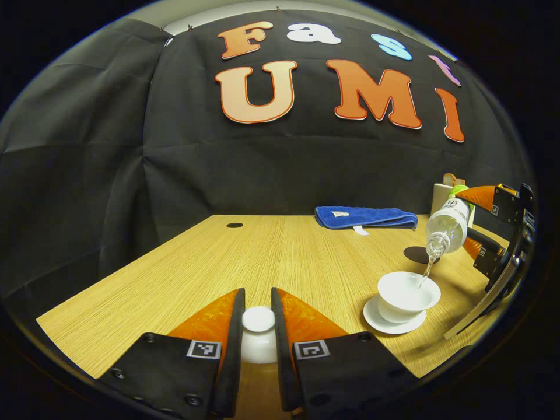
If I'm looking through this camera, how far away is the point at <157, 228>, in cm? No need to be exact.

Around 68 cm.

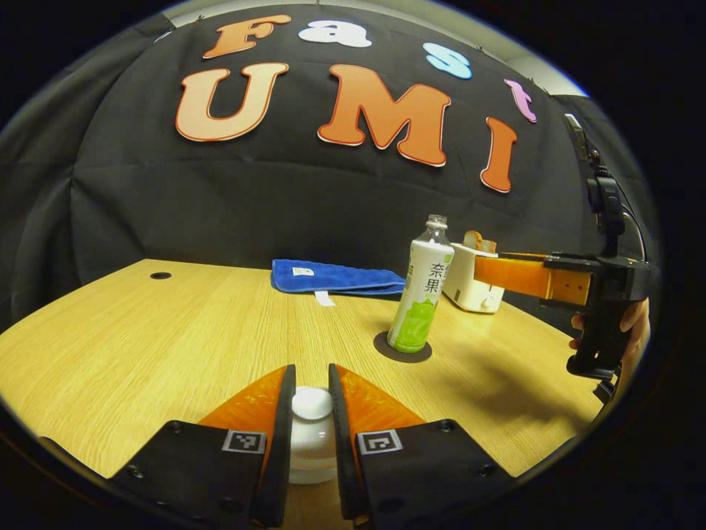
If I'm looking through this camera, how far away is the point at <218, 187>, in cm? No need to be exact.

Around 51 cm.

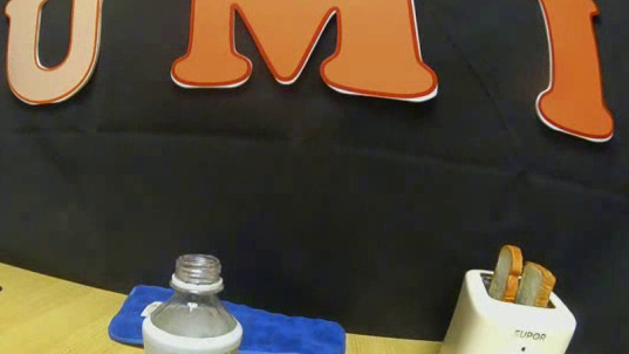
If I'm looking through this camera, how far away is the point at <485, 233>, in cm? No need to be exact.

Around 52 cm.

